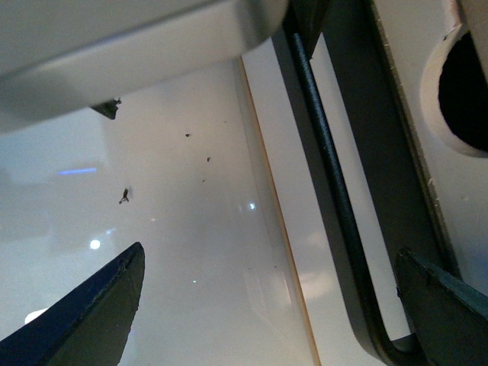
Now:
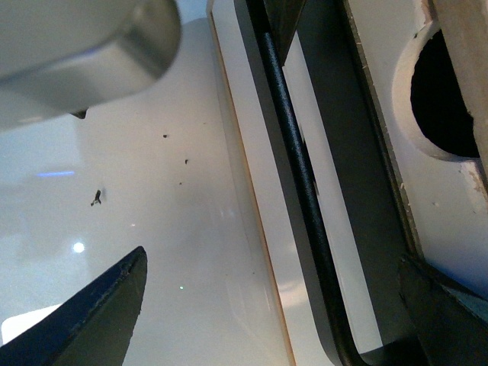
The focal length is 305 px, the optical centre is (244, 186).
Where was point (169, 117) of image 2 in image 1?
[191, 116]
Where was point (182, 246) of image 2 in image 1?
[204, 241]
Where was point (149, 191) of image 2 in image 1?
[173, 187]
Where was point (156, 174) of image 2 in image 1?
[179, 172]
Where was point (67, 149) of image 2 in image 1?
[95, 148]
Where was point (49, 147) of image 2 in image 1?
[78, 146]
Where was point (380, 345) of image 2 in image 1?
[409, 333]
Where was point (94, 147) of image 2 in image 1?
[120, 146]
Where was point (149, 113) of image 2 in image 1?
[171, 113]
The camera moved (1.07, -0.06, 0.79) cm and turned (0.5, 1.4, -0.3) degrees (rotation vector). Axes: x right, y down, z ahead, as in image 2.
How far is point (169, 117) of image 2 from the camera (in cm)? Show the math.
Match in image 1: (191, 116)
Lens distortion: small
With the camera's turn undone = (191, 116) rotated by (-0.5, -1.4, 0.3) degrees = (184, 118)
Shift in x = 184 − 169 = 15 px
Pixels from centre = 184 − 244 = -60 px
Depth = (focal length × move right − pixels from centre × move ahead) ÷ shift = (305 × 1.07 − (-60) × 0.79) ÷ 15 = (326.35 − (-47.4)) ÷ 15 = 373.75 ÷ 15 = 24.9 cm
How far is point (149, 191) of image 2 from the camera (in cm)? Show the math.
Match in image 1: (173, 187)
Lens distortion: small
With the camera's turn undone = (173, 187) rotated by (-0.5, -1.4, 0.3) degrees = (165, 189)
Shift in x = 165 − 149 = 16 px
Pixels from centre = 165 − 244 = -79 px
Depth = (focal length × move right − pixels from centre × move ahead) ÷ shift = (305 × 1.07 − (-79) × 0.79) ÷ 16 = (326.35 − (-62.41)) ÷ 16 = 388.76 ÷ 16 = 24.3 cm
